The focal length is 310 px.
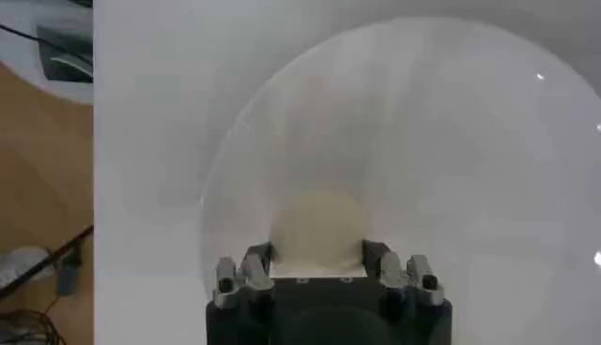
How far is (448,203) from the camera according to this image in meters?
0.230

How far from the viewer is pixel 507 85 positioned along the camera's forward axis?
202 mm

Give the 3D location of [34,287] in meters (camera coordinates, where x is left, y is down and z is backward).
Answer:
(0.994, 0.408, -1.121)

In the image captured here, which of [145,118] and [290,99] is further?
[145,118]

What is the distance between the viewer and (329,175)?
228 mm

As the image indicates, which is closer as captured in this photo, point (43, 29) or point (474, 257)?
point (474, 257)

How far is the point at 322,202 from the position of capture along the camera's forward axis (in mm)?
197

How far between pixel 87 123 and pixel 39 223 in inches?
16.18

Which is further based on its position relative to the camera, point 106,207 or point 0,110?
point 0,110

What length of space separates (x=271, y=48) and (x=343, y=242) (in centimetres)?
14.6

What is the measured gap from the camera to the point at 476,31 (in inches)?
7.53

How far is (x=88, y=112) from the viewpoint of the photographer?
1008 mm

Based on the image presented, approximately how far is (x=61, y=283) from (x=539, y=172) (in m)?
1.411

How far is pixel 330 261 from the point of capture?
0.187m

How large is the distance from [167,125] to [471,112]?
22.2 cm

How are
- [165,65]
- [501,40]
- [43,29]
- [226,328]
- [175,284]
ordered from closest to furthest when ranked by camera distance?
[226,328] < [501,40] < [165,65] < [175,284] < [43,29]

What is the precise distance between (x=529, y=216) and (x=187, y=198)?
26.2 centimetres

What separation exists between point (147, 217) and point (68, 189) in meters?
1.064

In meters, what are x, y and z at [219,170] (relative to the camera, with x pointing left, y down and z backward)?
(0.059, -0.005, -0.215)

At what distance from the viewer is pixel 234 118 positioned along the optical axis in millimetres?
230

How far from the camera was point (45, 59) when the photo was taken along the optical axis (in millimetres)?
719

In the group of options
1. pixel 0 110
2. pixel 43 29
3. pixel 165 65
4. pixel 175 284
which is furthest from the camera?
pixel 0 110

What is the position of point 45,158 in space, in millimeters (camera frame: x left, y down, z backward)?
(885, -62, -1040)
